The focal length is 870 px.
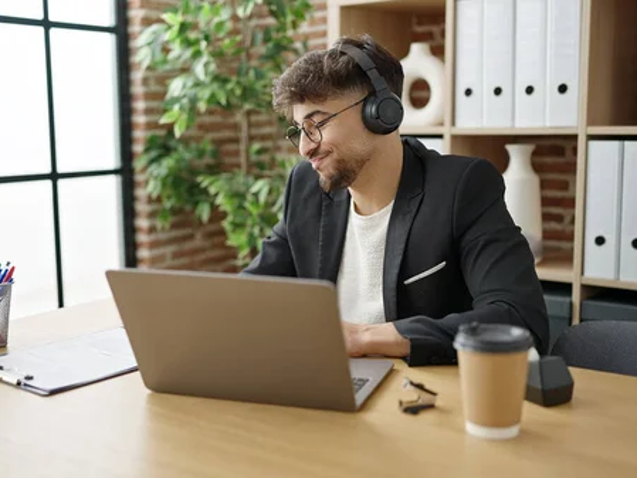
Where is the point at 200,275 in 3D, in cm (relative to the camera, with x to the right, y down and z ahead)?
(-16, 5, 115)

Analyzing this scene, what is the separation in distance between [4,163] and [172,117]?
65 centimetres

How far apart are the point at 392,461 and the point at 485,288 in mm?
633

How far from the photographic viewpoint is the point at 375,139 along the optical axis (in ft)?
5.97

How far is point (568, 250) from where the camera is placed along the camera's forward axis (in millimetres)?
3005

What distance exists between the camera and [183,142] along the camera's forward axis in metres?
3.63

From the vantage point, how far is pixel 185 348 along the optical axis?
1.23 metres

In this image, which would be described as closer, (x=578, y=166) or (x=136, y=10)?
(x=578, y=166)

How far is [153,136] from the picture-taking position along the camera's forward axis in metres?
3.51

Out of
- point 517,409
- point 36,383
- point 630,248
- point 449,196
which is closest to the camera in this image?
point 517,409

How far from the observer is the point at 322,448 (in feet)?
3.50

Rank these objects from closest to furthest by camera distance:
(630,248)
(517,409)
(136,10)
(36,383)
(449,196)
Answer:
(517,409), (36,383), (449,196), (630,248), (136,10)

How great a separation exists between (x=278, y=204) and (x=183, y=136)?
26.3 inches

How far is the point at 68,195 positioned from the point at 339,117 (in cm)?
194

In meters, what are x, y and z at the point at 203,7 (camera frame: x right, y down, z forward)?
(-0.44, -0.88, 3.28)

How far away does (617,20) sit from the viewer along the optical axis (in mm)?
2632

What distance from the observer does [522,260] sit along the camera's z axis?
5.33 feet

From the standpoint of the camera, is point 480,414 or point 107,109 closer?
point 480,414

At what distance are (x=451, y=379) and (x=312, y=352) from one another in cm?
30

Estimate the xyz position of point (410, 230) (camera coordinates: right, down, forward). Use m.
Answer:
(0.18, -0.02, 1.74)

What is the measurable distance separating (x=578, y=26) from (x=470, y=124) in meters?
0.44

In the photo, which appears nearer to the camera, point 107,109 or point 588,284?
point 588,284

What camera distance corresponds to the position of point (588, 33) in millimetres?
2487
